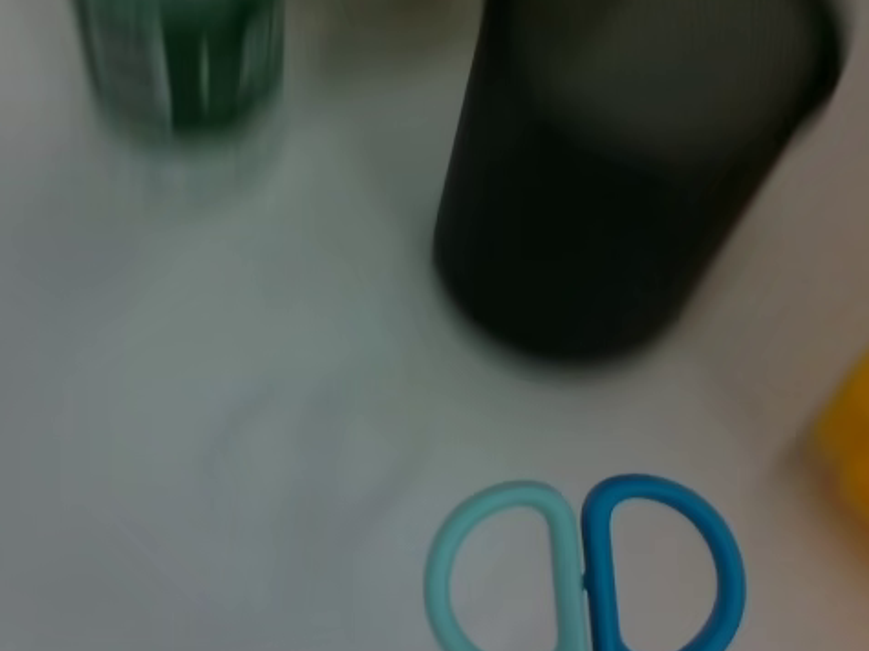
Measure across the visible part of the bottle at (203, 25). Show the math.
True span ≈ 5.5 cm
Opposite edges: (77, 25), (282, 25)
Span in pixels = 282 − 77 = 205 px
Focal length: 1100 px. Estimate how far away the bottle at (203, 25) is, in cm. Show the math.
Distance from the camera = focal length × true span ÷ span in pixels = 1100 × 5.5 ÷ 205 = 29.5 cm
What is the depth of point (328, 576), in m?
0.300
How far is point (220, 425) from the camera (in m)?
0.318
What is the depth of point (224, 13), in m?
0.285
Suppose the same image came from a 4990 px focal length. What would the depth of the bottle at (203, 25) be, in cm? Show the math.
Distance from the camera = focal length × true span ÷ span in pixels = 4990 × 5.5 ÷ 205 = 133.9 cm
